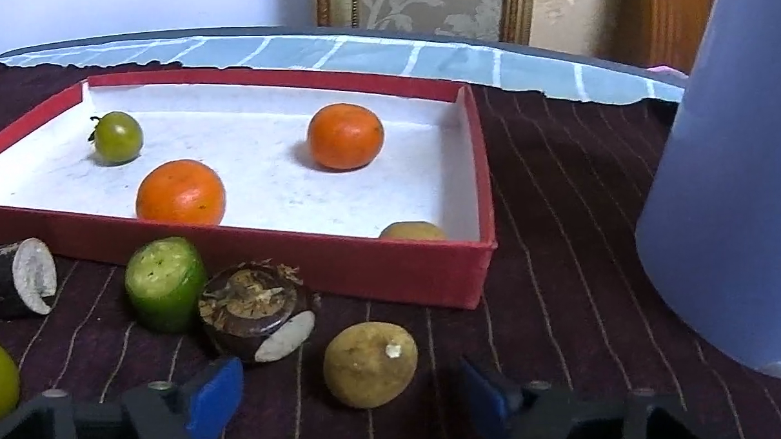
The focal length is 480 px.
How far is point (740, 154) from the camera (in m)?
0.14
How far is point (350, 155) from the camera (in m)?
0.27
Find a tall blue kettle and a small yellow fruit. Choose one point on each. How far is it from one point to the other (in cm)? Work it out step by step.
Tall blue kettle: at (760, 218), depth ≈ 13.9 cm
Small yellow fruit: at (370, 361), depth ≈ 14.6 cm
Difference across the image ≈ 16.5 cm
Depth difference = 14.6 - 13.9 = 0.7 cm
Straight-line distance = √(difference across the image² + depth difference²) = √(16.5² + 0.7²) = 16.5 cm
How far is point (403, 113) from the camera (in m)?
0.33
